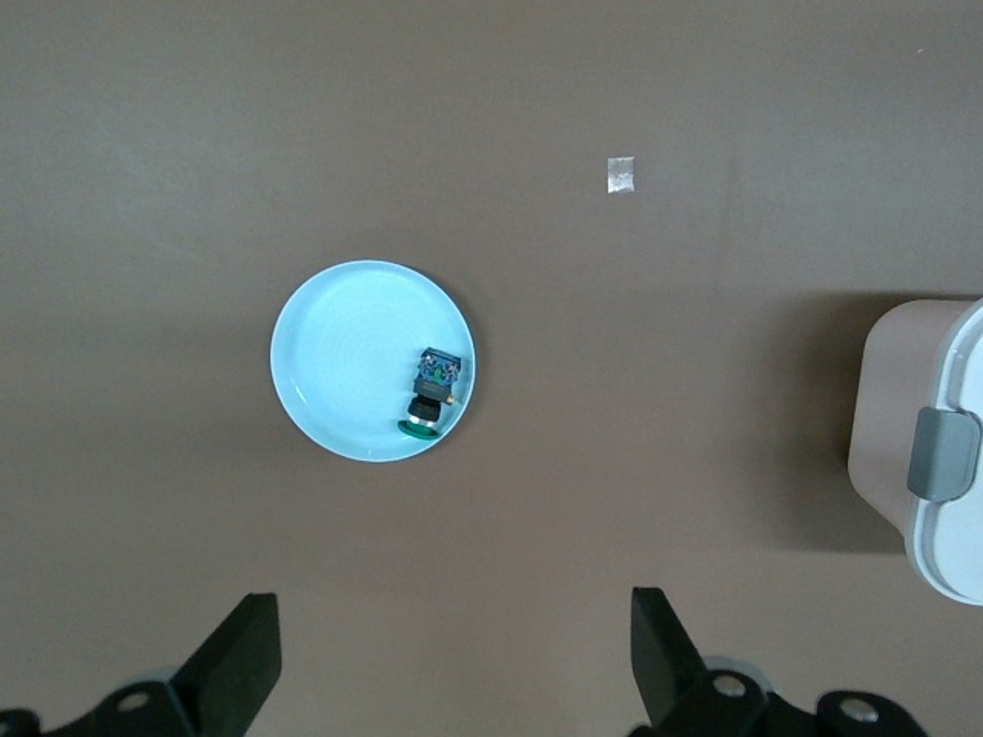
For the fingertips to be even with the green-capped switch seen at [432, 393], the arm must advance 37 centimetres.
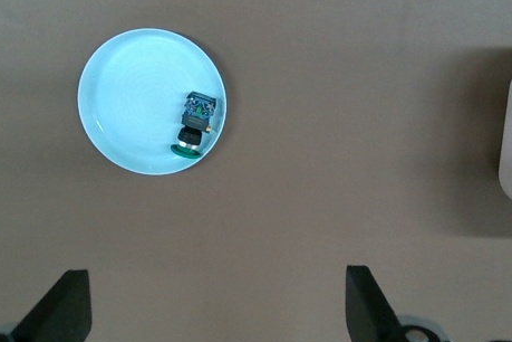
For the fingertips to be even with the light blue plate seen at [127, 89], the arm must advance 39 centimetres.
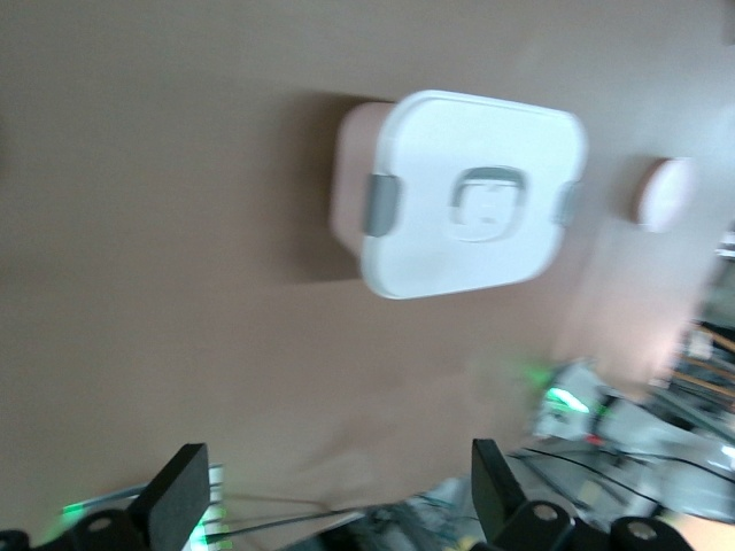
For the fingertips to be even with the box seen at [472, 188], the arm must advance 38 centimetres.
